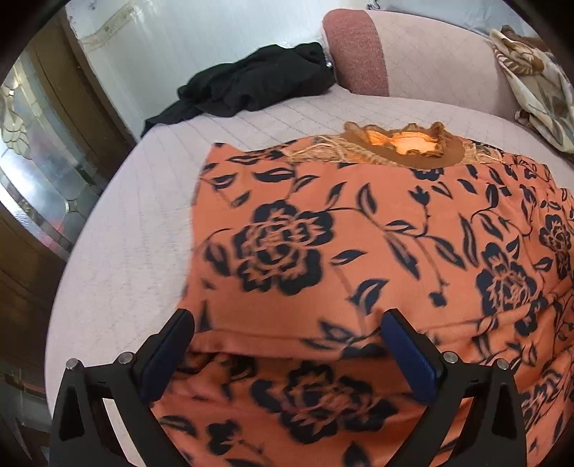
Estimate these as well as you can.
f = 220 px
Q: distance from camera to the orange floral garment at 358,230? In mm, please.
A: roughly 144 mm
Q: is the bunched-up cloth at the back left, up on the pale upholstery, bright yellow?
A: No, it's black.
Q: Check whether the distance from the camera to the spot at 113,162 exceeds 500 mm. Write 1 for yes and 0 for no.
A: 1
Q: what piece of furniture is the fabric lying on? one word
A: Sofa
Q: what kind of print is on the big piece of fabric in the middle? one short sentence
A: It has dark flowers and leaves on an orange background.
